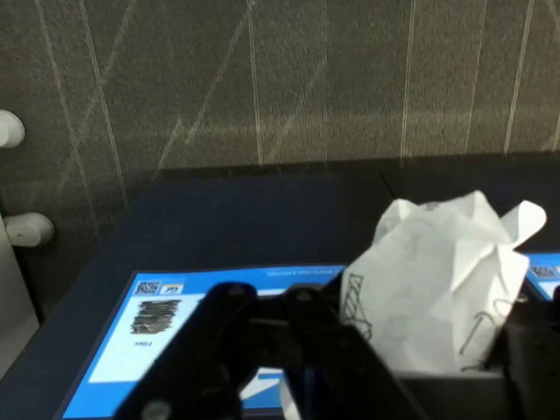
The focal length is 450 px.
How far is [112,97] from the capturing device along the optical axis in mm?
903

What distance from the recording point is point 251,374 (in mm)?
117

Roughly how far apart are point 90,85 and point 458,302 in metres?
0.921

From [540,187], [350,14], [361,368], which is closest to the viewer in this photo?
[361,368]

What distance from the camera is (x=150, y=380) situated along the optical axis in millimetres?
92

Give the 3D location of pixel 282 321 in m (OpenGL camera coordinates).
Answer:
(0.001, -0.029, -0.118)

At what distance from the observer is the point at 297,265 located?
57.0 centimetres

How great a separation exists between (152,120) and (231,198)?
0.908ft

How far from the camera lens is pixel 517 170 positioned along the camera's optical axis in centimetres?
84.5

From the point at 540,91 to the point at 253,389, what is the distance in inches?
33.37

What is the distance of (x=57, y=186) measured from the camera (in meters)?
0.986

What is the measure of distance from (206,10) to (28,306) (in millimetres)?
777

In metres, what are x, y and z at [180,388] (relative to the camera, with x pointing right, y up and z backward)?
(-0.020, -0.035, -0.089)

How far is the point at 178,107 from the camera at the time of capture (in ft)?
2.984

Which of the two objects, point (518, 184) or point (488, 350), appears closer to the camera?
point (488, 350)

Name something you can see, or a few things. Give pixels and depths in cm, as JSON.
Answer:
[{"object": "floor", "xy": [305, 81], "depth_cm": 88.6}]

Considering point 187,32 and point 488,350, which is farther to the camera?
point 187,32

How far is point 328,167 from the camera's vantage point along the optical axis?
3.151 feet
